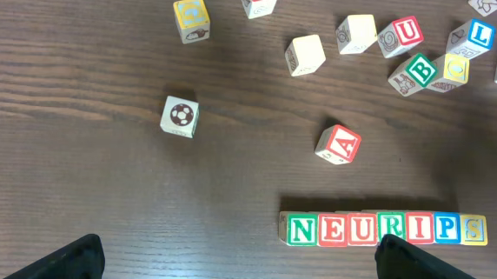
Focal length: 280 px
Question: Determine whether the cube near (338, 144) is within 40 centimetres of the end-effector fingertips.
Answer: Yep.

